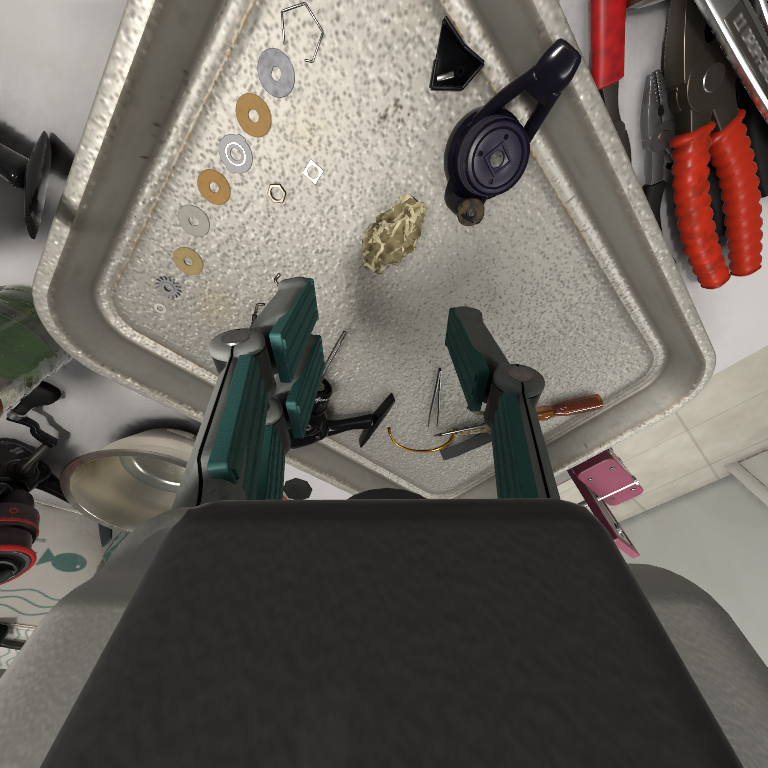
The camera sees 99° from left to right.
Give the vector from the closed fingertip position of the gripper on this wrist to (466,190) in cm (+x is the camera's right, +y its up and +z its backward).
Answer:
(4.6, 9.3, -5.0)

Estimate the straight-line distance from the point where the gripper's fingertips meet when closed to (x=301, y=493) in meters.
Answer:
0.108

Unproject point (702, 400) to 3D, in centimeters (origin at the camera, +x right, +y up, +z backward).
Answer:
(138.2, -7.2, -140.7)

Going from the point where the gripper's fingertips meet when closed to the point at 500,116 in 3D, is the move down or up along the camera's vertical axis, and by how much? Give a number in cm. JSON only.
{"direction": "up", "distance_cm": 11.2}

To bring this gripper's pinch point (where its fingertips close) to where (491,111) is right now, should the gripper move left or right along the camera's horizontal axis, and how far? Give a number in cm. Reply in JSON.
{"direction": "right", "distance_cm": 5.3}

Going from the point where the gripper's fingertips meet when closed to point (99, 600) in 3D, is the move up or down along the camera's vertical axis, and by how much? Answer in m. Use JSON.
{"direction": "down", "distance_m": 0.040}

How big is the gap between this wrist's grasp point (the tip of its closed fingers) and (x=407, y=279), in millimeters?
110

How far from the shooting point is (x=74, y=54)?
0.151 metres

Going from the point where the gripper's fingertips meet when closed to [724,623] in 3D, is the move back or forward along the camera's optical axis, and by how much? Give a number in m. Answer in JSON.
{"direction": "back", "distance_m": 0.096}

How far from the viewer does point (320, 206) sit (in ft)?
0.637

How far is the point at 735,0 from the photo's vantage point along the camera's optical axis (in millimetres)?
133

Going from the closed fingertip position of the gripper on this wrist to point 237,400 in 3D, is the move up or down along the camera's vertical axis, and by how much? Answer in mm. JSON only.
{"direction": "down", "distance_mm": 19}

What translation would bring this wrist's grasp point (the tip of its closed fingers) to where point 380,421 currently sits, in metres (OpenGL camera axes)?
(-0.003, -0.049, -0.154)

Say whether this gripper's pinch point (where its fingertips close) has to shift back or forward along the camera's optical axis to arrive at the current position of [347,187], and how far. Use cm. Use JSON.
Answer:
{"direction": "forward", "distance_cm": 5.7}

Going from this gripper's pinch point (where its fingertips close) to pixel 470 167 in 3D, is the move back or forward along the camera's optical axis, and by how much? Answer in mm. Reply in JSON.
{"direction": "forward", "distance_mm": 32}

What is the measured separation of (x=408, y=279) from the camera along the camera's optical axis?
0.224 m

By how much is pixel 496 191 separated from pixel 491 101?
0.038m

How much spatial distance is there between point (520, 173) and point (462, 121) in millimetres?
41

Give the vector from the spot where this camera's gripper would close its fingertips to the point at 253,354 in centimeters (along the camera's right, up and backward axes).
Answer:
(-3.5, -0.8, 4.4)

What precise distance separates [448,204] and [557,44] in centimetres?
7.0
